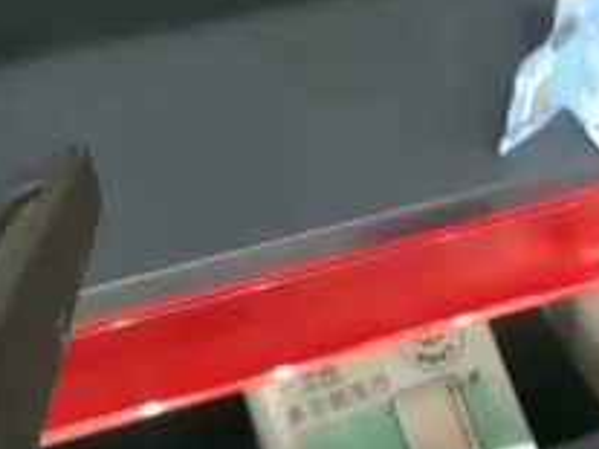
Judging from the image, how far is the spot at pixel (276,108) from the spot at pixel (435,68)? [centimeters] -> Just about 6.8 cm.
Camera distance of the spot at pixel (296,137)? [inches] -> Approximately 14.3 in.
